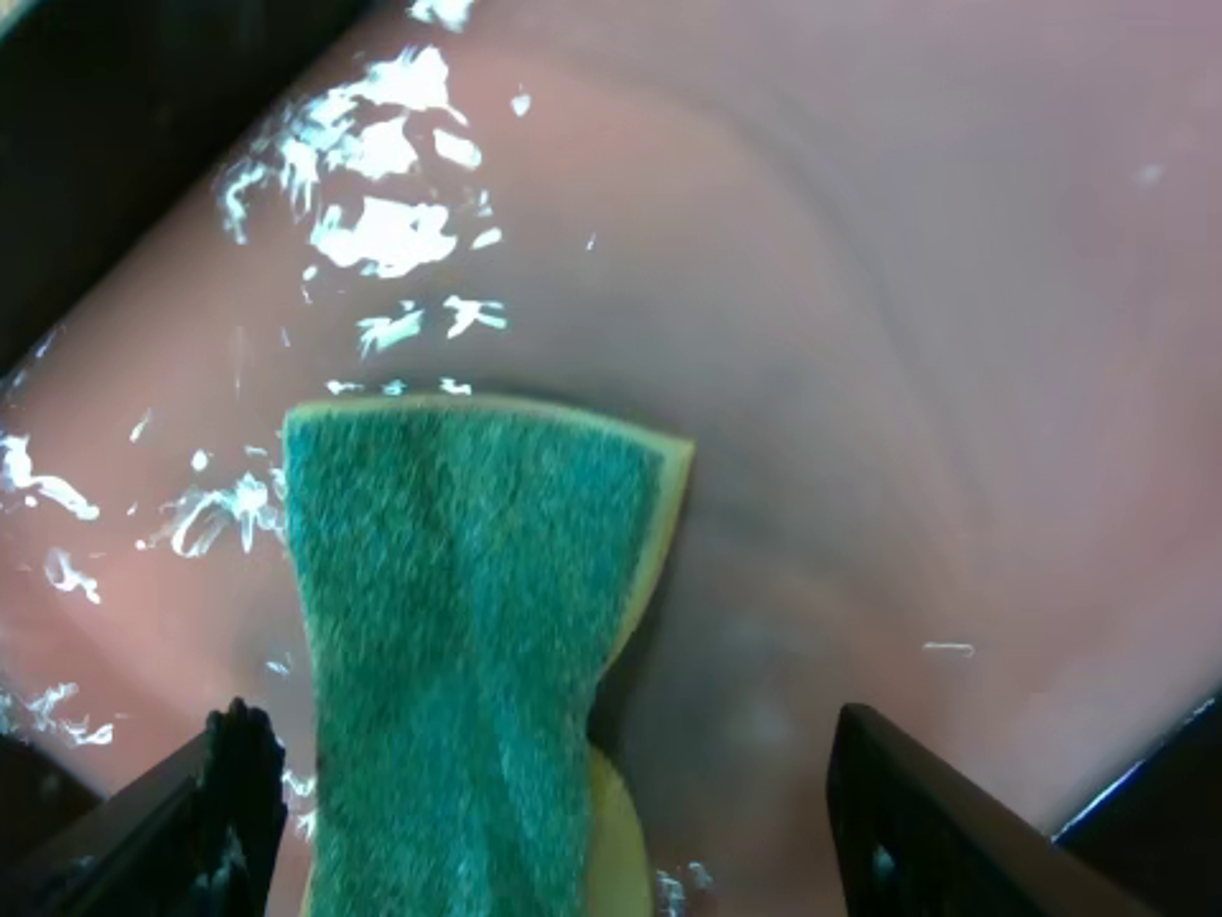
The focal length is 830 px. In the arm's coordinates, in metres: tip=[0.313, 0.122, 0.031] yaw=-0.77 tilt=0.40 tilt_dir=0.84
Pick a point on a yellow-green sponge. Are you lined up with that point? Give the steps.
Yellow-green sponge: at (484, 508)
Where the gripper would land: (552, 689)
Offset right in the picture ≈ -0.011 m
Offset up in the picture ≈ 0.026 m
Picture right, in the arm's axes = (cos(yaw), sin(yaw)) = (cos(-0.77), sin(-0.77)) = (0.718, -0.696)
Picture up, in the arm's axes = (-sin(yaw), cos(yaw)) = (0.696, 0.718)
Move = offset right · picture right + offset up · picture up = -0.011 · (0.718, -0.696) + 0.026 · (0.696, 0.718) = (0.010, 0.026) m
New position = tip + move = (0.313, 0.122) + (0.010, 0.026) = (0.323, 0.148) m
Length of the move = √(0.010² + 0.026²) = 0.028 m
Lined up (within 0.02 m)? 0.028 ≥ 0.02, so no
